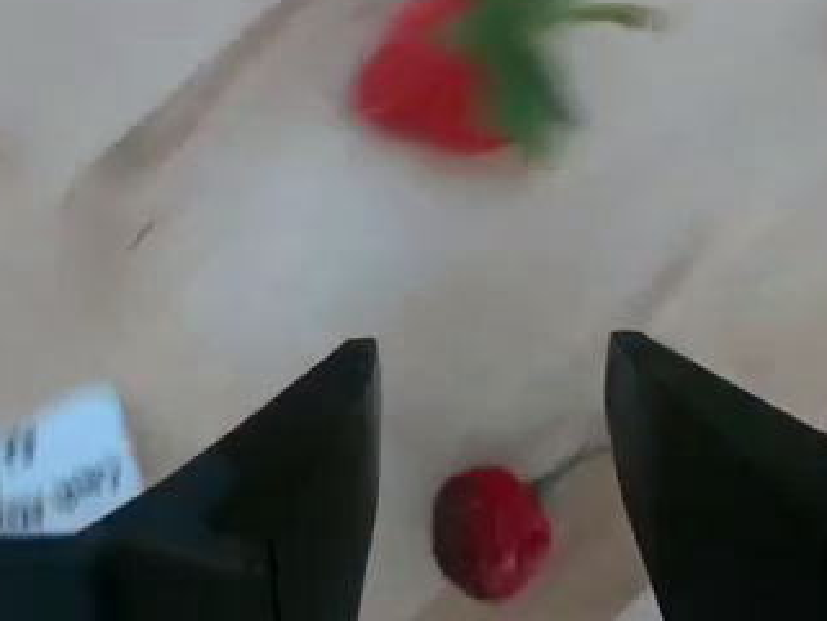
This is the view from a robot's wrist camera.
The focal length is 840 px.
Aiming the end effector at the small red cherry requires, in the camera image, a move down.
Relative to where the jaws point in the wrist view, the green cap is 34 mm up.
Counting only the direction the gripper points, the small red cherry is ahead of the jaw tips by 18 mm.
The sideways correction needed to align the end effector with the green cap is 6 mm right.
